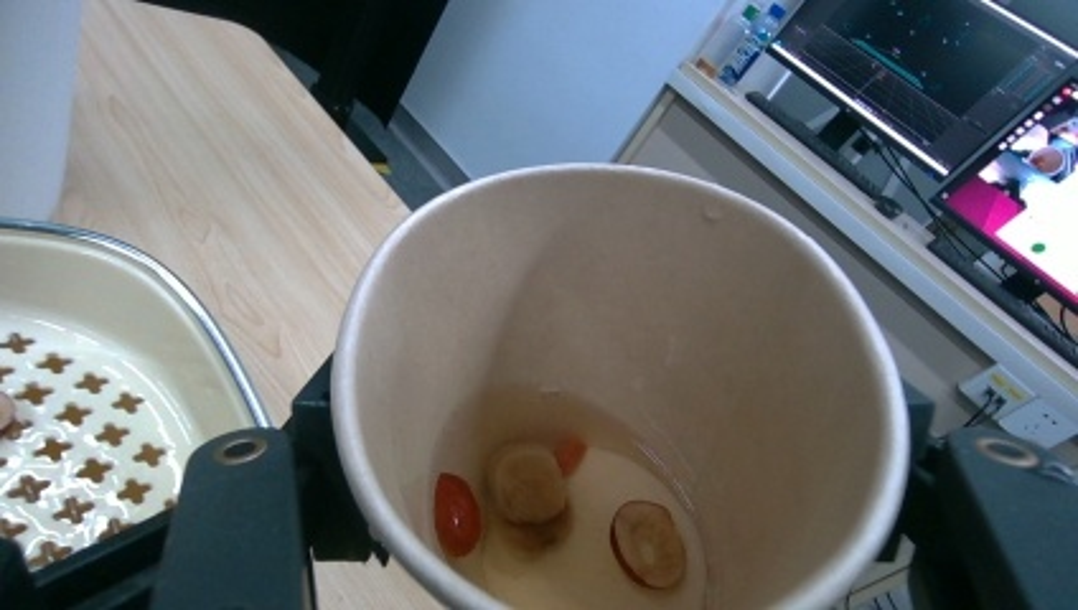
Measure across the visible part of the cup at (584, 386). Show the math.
Real size ≈ 7.1 cm
Edge pixels: (331, 386), (901, 386)
Size in the image = 901 - 331 = 570 px
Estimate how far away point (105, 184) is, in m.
0.34
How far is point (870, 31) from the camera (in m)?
1.47
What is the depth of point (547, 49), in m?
1.50
